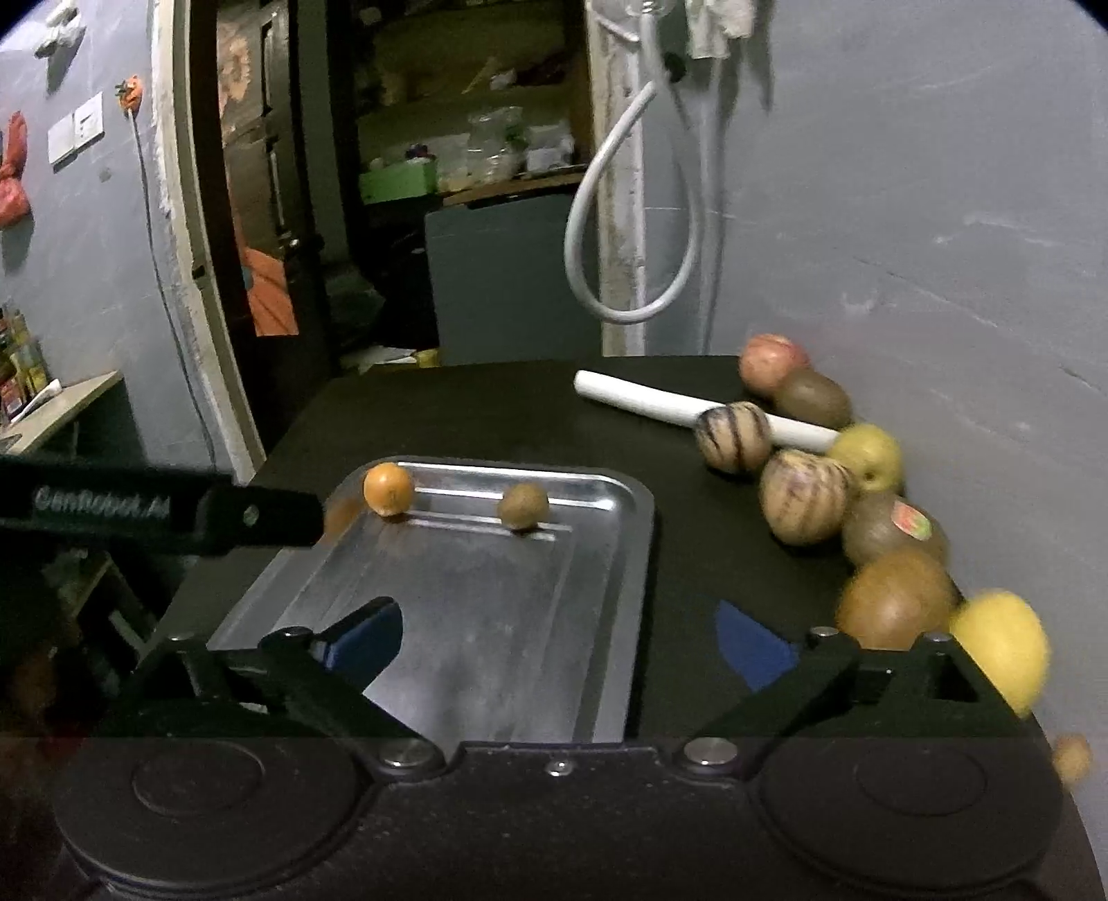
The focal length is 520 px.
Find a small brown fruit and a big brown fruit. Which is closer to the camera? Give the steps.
Small brown fruit: at (523, 506), depth ≈ 29.4 cm
Big brown fruit: at (897, 600), depth ≈ 18.6 cm
Comparison: 18.6 < 29.4
Closer: big brown fruit
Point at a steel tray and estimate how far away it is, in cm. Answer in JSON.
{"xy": [485, 645], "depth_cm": 23.7}
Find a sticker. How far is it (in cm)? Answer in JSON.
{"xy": [913, 521], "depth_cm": 22.4}
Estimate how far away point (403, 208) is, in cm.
171.9
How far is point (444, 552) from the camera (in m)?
0.295
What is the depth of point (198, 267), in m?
0.686
